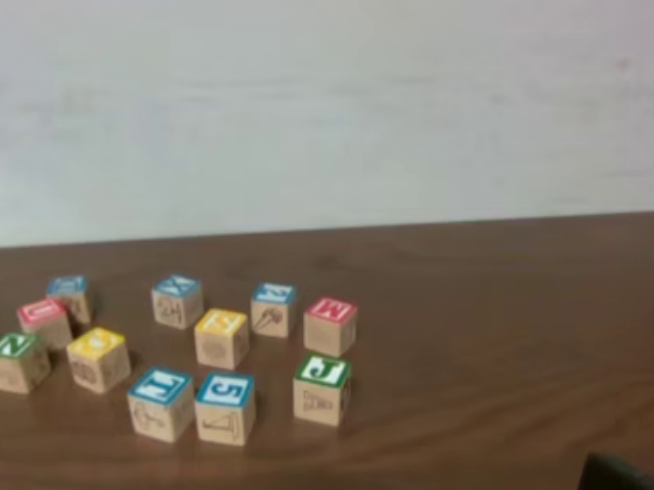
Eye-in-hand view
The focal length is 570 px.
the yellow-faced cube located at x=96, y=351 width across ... 3.8cm
